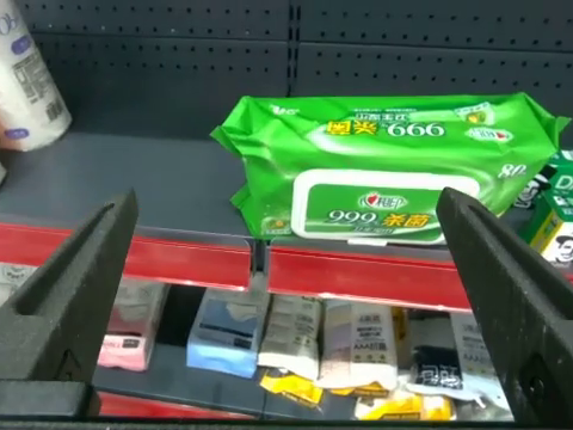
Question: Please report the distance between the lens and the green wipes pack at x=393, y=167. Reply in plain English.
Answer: Its depth is about 258 mm.

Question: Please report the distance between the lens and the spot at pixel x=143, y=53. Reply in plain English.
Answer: Its depth is about 498 mm.

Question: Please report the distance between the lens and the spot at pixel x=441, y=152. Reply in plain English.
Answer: Its depth is about 254 mm.

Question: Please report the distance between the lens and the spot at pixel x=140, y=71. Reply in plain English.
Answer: Its depth is about 512 mm.

